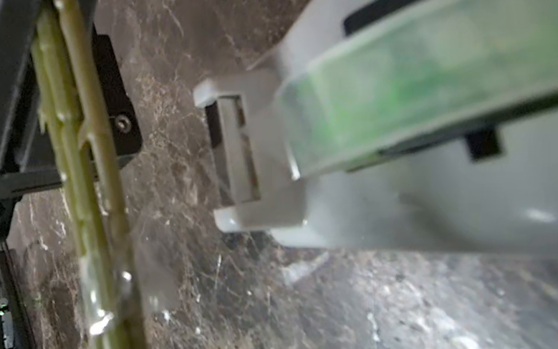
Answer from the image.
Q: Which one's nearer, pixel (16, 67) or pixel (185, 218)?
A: Pixel (16, 67)
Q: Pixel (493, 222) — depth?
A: Approx. 7.5 cm
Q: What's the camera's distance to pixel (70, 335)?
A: Approx. 36.5 cm
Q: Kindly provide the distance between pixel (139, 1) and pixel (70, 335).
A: Approx. 25.6 cm
